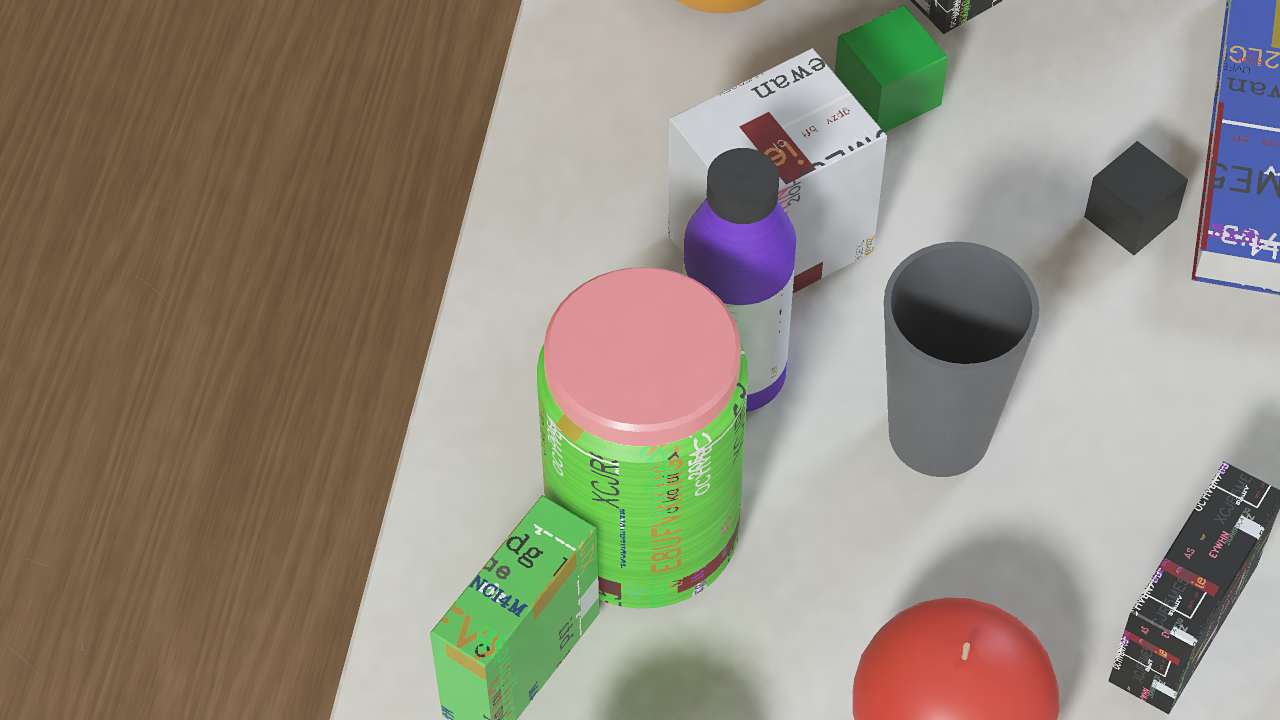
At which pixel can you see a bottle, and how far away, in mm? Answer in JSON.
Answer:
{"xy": [747, 261], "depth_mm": 1136}

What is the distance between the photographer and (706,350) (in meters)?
1.07

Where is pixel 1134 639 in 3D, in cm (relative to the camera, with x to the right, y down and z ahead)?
(20.4, 11.6, 111.5)

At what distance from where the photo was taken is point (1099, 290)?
49.82 inches

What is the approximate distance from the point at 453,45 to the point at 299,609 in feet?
1.80

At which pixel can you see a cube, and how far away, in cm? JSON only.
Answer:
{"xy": [1135, 198], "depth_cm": 125.6}

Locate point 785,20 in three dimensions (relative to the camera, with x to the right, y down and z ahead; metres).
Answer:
(0.073, -0.171, 1.356)

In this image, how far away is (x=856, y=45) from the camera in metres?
1.30

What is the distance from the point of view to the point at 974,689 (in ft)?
3.51

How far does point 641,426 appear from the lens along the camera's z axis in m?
1.05

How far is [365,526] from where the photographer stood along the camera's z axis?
2.04 metres

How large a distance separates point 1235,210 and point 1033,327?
7.14 inches

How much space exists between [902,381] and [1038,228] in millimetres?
170

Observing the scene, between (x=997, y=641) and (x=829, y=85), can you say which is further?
(x=829, y=85)

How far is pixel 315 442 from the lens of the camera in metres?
2.08

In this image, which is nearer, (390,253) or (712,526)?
(712,526)

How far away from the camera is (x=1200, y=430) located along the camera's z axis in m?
1.22

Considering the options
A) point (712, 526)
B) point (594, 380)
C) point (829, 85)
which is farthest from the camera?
point (829, 85)

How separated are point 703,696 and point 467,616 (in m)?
0.12
